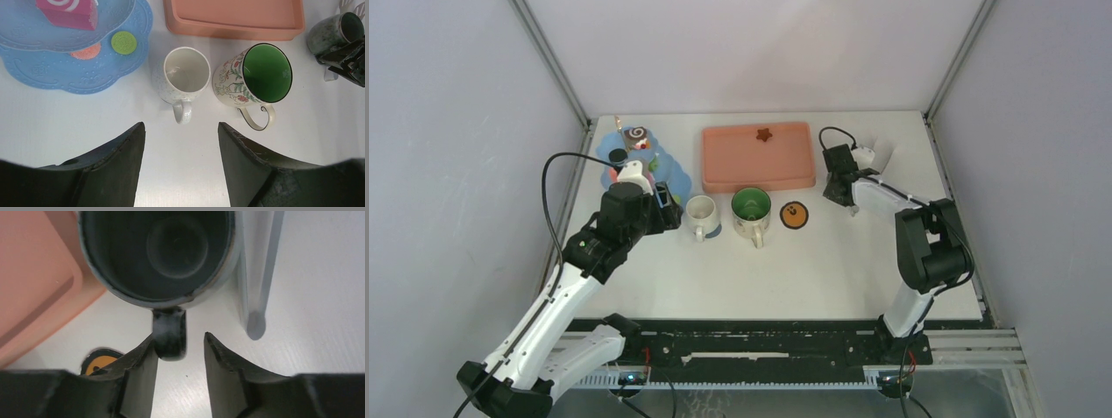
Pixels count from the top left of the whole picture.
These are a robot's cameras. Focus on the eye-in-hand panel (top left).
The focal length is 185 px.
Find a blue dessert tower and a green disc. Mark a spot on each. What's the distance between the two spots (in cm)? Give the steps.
Blue dessert tower: at (77, 69), depth ~ 31.9 cm
Green disc: at (124, 41), depth ~ 33.9 cm
Difference in the image plane ~ 9.2 cm
Depth difference = 33.9 - 31.9 = 2.0 cm
Total distance = sqrt(difference in the image plane**2 + depth difference**2) = sqrt(9.2**2 + 2.0**2) = 9.4 cm
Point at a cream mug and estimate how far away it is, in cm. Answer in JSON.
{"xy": [182, 73], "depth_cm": 36.8}
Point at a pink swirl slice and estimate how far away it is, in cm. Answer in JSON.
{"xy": [66, 11], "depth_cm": 20.1}
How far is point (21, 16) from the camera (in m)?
0.218
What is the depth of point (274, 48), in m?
0.314
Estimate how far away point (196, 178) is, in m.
0.364
